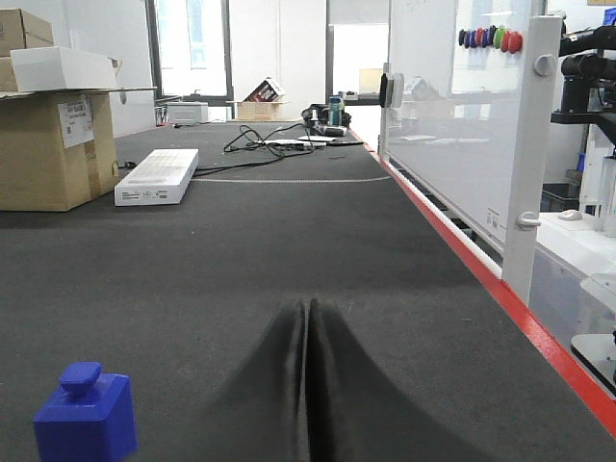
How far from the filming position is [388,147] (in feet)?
5.71

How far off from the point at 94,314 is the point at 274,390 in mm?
562

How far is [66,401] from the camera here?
0.998ft

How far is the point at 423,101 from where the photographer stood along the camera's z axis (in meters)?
1.23

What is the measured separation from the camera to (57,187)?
3.297 ft

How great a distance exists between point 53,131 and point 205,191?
373mm

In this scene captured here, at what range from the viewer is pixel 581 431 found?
38.1cm

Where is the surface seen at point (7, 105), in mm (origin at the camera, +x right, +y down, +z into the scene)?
(-594, -216, 945)

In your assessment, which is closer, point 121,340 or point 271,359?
point 271,359

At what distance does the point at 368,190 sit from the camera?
1.23 m

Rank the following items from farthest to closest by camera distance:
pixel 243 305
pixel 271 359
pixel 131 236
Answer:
1. pixel 131 236
2. pixel 243 305
3. pixel 271 359

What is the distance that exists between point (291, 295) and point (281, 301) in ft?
0.07

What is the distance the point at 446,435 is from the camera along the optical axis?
6.9 centimetres

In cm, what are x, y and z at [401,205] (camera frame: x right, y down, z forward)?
(20.6, -2.2, 106.7)

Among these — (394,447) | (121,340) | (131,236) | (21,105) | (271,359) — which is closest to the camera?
(394,447)

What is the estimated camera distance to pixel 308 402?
0.10 meters

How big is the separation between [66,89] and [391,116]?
3.503 ft

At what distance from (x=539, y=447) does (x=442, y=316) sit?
0.21 m

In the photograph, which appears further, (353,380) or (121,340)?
(121,340)

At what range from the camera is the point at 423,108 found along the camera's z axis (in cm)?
123.5

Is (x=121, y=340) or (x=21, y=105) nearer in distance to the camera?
(x=121, y=340)

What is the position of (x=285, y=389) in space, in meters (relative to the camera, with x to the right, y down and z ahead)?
(-0.004, 0.029, 0.080)

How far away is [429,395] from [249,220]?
59.7 centimetres
